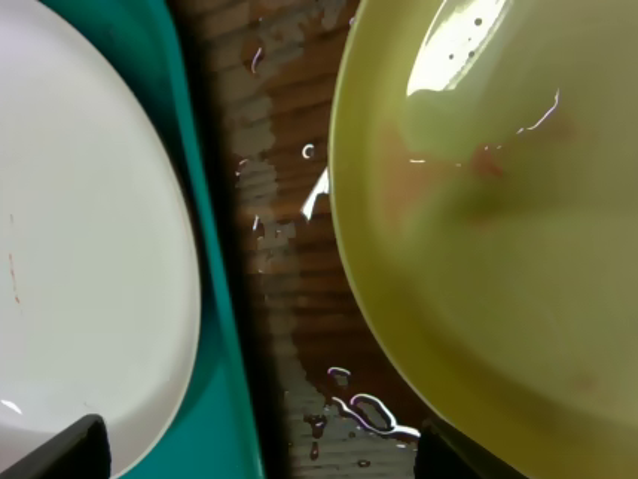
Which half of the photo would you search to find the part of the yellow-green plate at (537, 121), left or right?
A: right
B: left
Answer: A: right
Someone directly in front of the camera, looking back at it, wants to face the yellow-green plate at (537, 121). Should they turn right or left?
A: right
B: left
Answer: B: left
